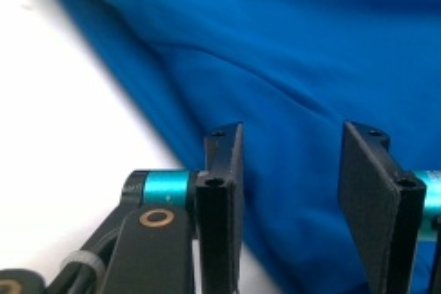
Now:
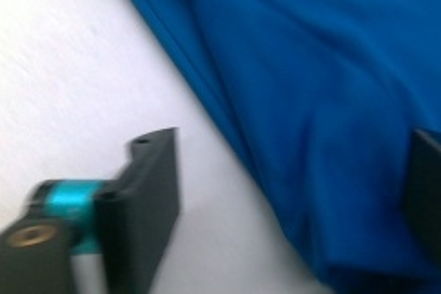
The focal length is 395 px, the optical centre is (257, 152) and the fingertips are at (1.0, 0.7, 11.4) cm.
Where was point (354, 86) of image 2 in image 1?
[315, 130]
